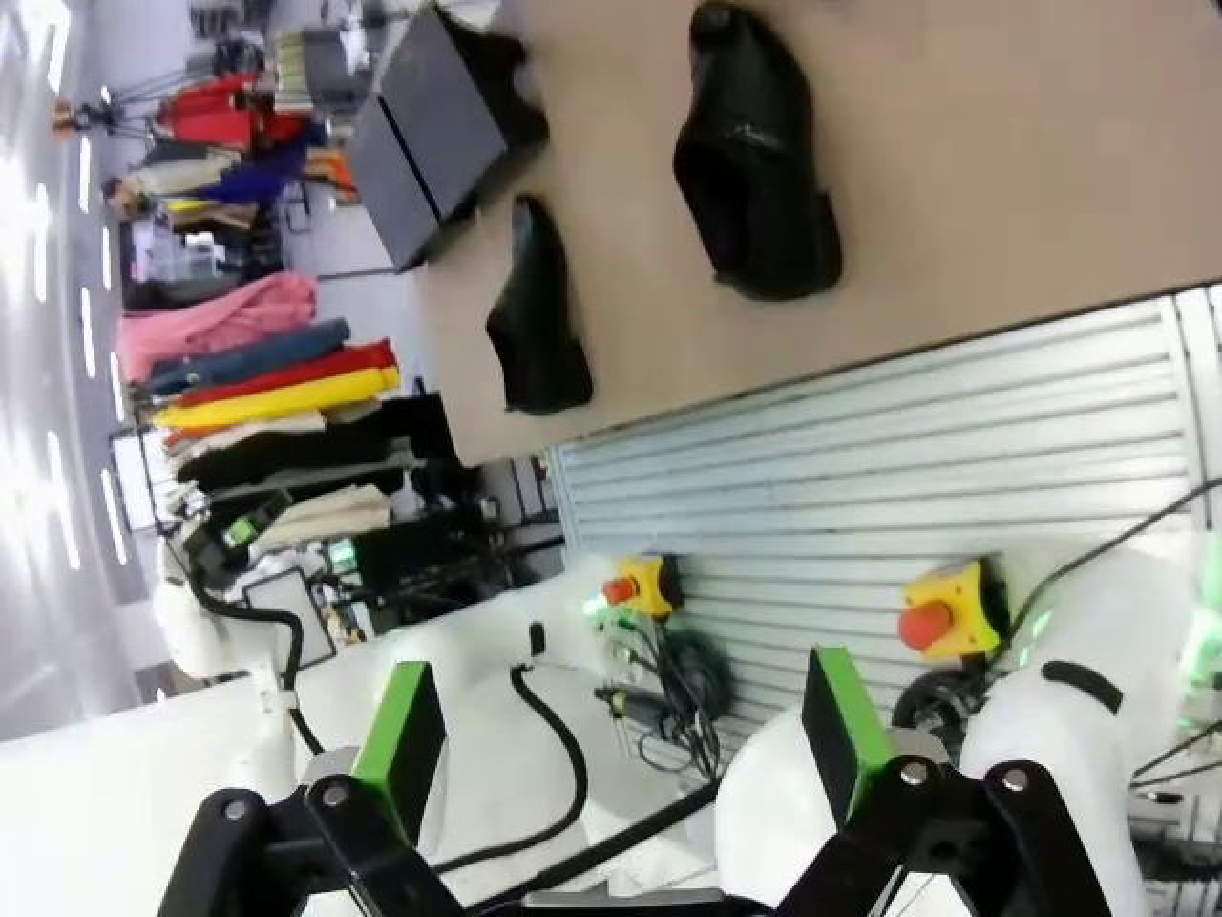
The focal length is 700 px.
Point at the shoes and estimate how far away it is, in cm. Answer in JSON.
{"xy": [537, 318], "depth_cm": 76.0}
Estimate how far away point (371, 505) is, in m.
2.102
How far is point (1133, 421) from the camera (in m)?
0.438
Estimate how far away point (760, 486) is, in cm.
81.4
